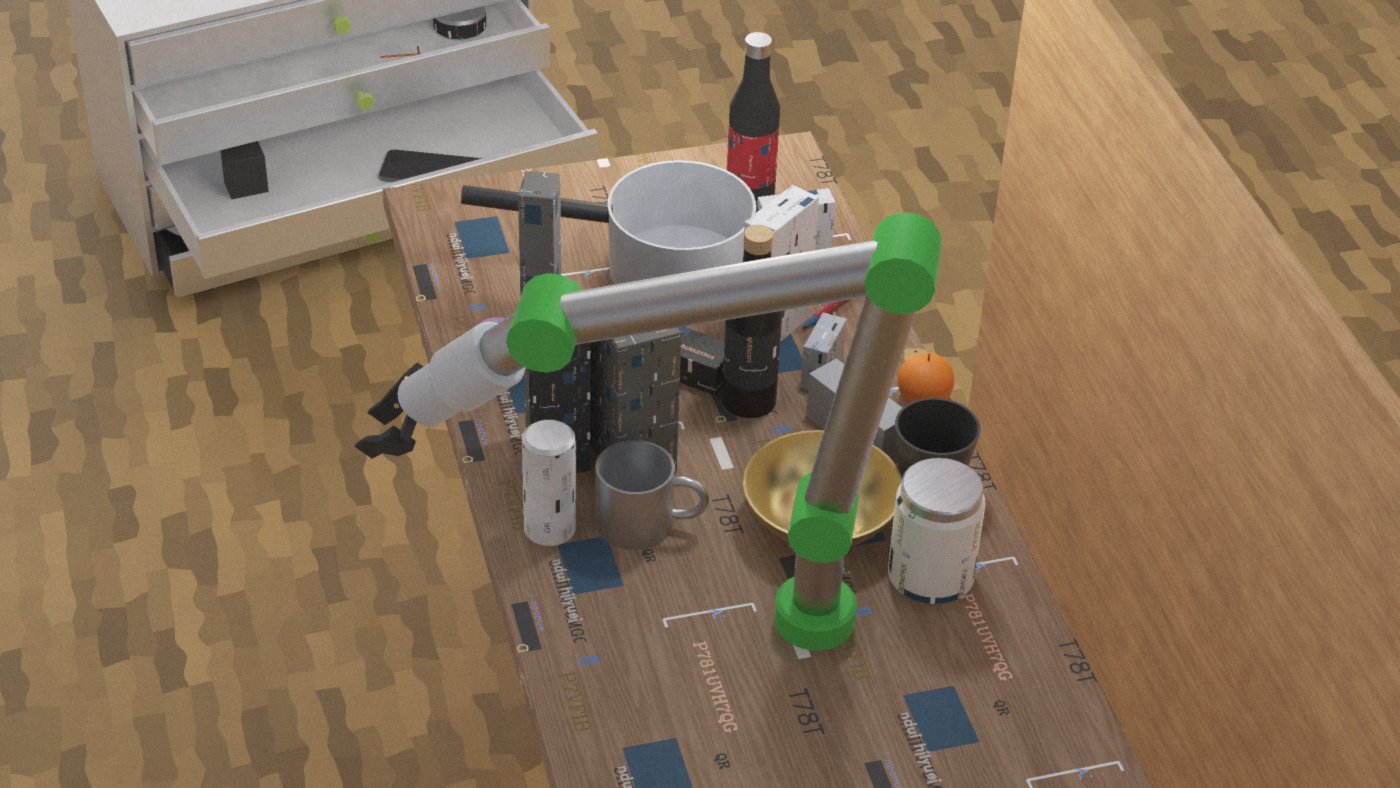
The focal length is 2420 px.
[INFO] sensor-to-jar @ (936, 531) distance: 7.8 feet
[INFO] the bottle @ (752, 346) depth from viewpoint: 8.5 feet
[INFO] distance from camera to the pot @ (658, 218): 9.5 feet
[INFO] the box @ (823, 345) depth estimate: 8.7 feet
